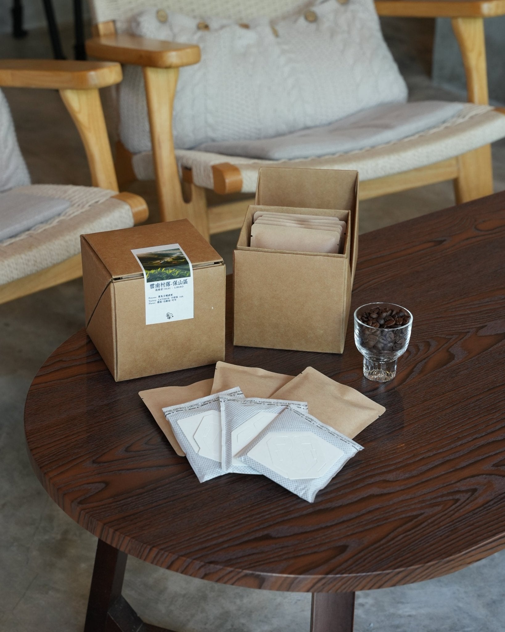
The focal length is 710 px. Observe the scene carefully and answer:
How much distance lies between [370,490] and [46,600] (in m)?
0.62

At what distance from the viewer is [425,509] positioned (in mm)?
627

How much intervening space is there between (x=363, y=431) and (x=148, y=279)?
280 mm

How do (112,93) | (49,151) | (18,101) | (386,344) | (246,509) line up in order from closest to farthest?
(246,509)
(386,344)
(112,93)
(49,151)
(18,101)

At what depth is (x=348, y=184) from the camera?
101cm

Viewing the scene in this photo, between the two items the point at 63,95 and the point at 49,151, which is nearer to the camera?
the point at 63,95

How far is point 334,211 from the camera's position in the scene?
0.95 m

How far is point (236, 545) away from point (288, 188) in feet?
1.91

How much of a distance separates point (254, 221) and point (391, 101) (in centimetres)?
126

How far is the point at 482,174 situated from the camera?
190 cm

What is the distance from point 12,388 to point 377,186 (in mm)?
953

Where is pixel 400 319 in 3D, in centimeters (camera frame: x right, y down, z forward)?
(17, 0, 81)

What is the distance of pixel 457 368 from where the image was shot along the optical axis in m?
0.84

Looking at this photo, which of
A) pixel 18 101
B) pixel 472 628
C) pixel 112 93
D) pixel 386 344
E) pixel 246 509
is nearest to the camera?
pixel 246 509

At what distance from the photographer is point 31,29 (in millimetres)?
4953

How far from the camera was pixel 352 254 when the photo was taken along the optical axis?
0.95m

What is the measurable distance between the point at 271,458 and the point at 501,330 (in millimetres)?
407

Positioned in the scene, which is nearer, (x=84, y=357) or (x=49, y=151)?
(x=84, y=357)

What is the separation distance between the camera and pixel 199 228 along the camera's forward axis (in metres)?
1.67

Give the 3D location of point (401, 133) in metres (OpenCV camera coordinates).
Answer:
(0.36, -0.44, 1.72)

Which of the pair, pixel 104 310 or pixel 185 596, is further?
pixel 185 596

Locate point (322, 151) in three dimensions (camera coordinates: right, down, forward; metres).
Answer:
(0.16, -0.38, 1.64)

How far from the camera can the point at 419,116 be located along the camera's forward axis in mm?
1769
